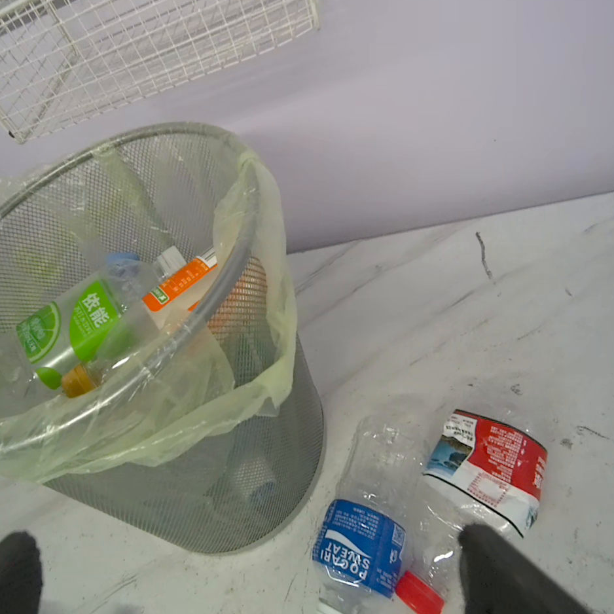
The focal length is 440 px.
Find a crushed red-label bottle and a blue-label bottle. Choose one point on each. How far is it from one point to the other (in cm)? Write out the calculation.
Crushed red-label bottle: pixel (487, 469), depth ~ 34.7 cm
Blue-label bottle: pixel (359, 549), depth ~ 32.4 cm
Difference across the image ~ 11.6 cm
Depth difference = 34.7 - 32.4 = 2.3 cm
Straight-line distance = sqrt(difference across the image**2 + depth difference**2) = sqrt(11.6**2 + 2.3**2) = 11.8 cm
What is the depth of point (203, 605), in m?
0.40
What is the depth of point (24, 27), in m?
0.47
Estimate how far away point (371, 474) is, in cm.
41.0
